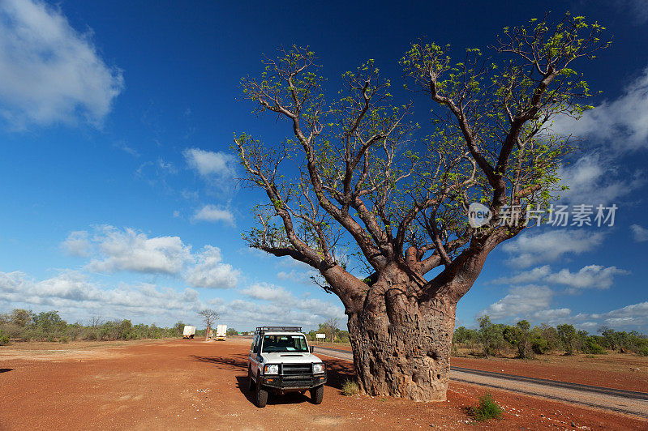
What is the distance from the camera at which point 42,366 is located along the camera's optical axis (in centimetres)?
1553

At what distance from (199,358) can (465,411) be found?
19.0 m

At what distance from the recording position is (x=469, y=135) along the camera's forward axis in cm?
955

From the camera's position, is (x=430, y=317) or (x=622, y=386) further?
(x=622, y=386)

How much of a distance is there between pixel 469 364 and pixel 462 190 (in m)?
23.3

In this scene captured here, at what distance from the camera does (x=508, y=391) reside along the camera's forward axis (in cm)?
1367

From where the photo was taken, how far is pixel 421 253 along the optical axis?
44.1 ft

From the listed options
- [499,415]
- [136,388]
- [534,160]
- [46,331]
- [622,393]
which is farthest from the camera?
[46,331]

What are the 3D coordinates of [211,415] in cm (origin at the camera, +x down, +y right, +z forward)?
(531, -299, 849)

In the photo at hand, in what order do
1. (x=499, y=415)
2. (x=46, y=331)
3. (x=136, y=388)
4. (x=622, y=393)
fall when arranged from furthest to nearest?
(x=46, y=331) → (x=622, y=393) → (x=136, y=388) → (x=499, y=415)

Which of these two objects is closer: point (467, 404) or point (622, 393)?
point (467, 404)

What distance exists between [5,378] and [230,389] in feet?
28.1

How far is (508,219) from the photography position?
930 centimetres

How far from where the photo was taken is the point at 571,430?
7.21 meters

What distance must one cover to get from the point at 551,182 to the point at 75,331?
186ft

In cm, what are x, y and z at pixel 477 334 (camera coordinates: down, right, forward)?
(1725, 2228, 4637)

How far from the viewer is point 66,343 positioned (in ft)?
117

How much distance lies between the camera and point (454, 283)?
10.6 meters

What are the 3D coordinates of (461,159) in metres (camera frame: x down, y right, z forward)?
(-2.36, 5.76, 13.40)

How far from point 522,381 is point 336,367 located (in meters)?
10.7

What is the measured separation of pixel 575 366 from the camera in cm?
2903

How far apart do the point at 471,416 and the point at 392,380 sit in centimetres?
267

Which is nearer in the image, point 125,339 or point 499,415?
point 499,415
